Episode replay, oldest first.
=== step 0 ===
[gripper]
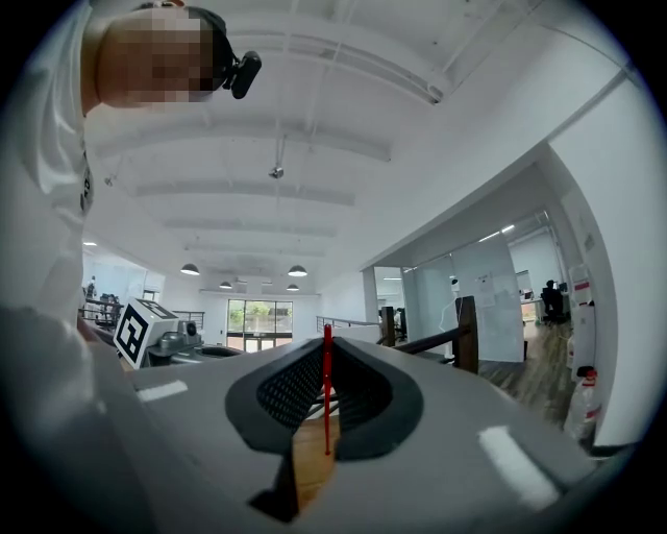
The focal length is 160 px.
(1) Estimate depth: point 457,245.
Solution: 302 cm.
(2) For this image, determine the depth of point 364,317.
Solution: 365 cm.
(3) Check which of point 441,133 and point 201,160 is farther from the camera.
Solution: Point 201,160.
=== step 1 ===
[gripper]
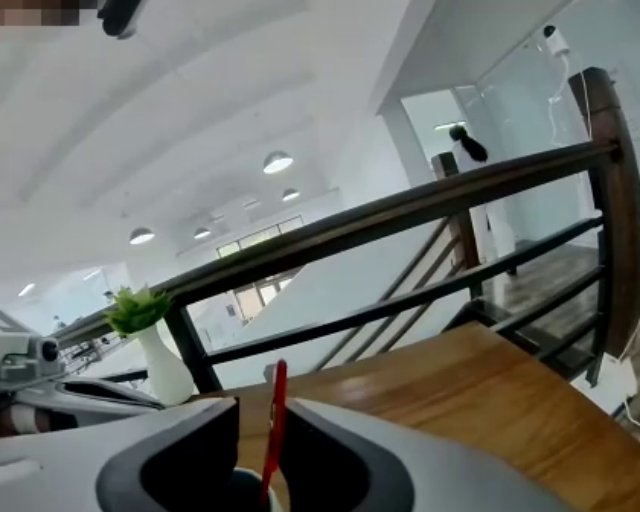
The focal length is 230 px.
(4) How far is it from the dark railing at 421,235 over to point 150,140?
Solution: 455 cm.
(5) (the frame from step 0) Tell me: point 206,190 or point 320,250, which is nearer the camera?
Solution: Point 206,190.
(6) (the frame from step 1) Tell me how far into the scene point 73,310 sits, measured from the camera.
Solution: 440 cm.
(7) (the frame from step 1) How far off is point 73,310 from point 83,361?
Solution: 273 cm.
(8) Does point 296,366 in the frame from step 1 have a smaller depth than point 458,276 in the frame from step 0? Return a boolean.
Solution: True
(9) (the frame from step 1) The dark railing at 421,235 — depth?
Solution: 216 cm.
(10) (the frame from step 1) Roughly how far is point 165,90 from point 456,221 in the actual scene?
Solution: 404 cm.
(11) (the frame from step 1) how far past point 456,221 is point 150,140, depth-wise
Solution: 127 cm.
